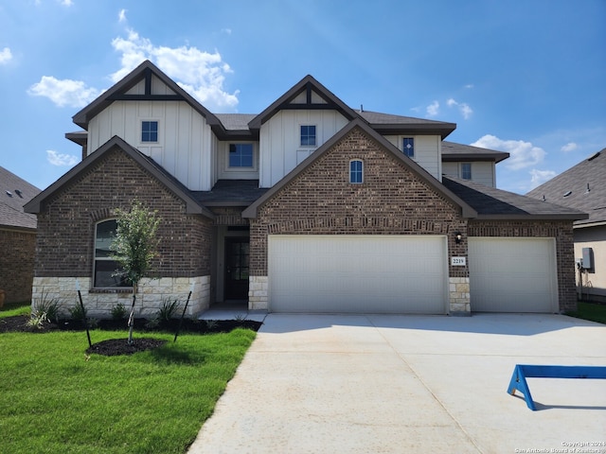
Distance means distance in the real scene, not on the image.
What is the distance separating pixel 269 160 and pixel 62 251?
7.12 m

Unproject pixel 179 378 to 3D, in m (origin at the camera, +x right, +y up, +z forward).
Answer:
(-1.75, -2.15, 5.46)

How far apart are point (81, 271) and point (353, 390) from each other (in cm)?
881

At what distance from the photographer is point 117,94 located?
44.9 feet

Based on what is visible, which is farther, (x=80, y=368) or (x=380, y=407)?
(x=80, y=368)

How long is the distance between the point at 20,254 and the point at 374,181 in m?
13.7

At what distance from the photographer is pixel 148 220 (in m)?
10.3

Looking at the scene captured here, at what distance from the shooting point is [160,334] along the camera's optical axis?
8.34m

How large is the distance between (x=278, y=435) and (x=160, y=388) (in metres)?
1.93

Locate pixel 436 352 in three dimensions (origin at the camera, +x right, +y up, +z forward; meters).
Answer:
(2.54, -2.40, 7.38)

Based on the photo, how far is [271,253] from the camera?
39.1ft

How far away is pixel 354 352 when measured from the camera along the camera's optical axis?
7.31 m

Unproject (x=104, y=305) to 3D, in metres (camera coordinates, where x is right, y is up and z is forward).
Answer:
(-5.50, -2.19, 10.70)

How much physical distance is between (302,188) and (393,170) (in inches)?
111

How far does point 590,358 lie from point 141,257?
8560mm

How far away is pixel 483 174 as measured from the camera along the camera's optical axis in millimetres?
17953

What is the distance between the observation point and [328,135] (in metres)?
14.1

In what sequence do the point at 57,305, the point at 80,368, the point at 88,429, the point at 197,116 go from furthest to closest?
the point at 197,116, the point at 57,305, the point at 80,368, the point at 88,429

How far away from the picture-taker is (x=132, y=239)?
743cm

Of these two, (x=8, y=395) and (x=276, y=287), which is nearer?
(x=8, y=395)

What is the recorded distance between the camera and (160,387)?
5102 mm

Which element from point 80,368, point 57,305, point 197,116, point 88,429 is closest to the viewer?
point 88,429

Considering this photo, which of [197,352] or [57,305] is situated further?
[57,305]
